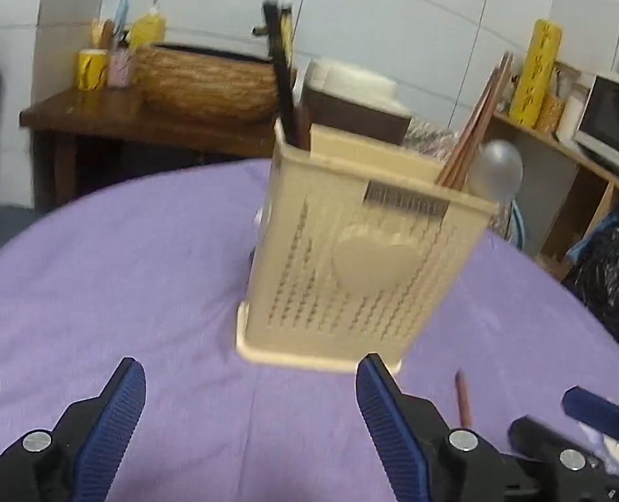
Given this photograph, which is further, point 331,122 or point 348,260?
point 331,122

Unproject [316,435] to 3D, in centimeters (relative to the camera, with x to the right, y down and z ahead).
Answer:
(0.7, 11.7, 23.7)

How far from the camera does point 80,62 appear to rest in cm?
83.7

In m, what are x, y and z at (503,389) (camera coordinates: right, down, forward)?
(0.183, 0.124, 0.325)

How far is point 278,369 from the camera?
10.87 inches

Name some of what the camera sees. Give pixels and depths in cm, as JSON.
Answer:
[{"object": "woven basket", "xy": [210, 79], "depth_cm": 71.1}, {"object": "beige perforated utensil holder", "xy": [353, 258], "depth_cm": 23.7}, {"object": "purple tablecloth", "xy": [133, 291], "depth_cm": 29.6}, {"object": "wooden side table", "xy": [93, 114], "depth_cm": 69.5}, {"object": "spoon bowl", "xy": [501, 166], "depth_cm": 22.0}, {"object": "dark handle", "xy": [283, 76], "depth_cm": 23.3}]

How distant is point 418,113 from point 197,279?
1146 mm

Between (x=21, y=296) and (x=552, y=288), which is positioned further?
(x=552, y=288)

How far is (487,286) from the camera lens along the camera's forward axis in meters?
0.48

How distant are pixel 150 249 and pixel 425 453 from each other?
1.071 feet

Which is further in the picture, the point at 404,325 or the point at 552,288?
the point at 552,288

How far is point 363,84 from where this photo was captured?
0.72 metres

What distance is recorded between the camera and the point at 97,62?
85.3 cm

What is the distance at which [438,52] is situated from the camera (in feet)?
3.79

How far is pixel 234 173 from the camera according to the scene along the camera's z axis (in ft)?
1.78

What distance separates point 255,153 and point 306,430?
24.42 inches

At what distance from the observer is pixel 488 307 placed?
0.44 meters

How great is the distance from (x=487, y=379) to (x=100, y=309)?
1.097 feet
